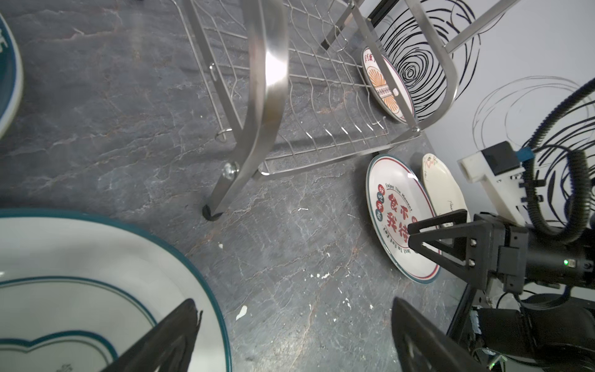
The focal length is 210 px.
How far ahead of your fingertips is the teal-ringed plate at pixel (81,273), counting only the way the gripper faces in cm? Roughly is fine. Spell it out. Answer: three centimetres
Could you work out how far sideways the hand must move to line up with the teal-ringed plate at pixel (81,273) in cm? Roughly is fine. Spell it out. Answer: left by twelve centimetres
